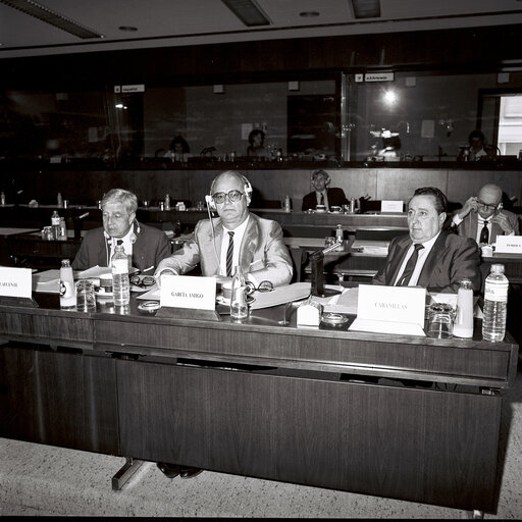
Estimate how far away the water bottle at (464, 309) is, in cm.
174.8
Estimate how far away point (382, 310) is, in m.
1.835
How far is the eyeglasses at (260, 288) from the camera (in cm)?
234.0
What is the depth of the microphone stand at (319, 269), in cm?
223.0
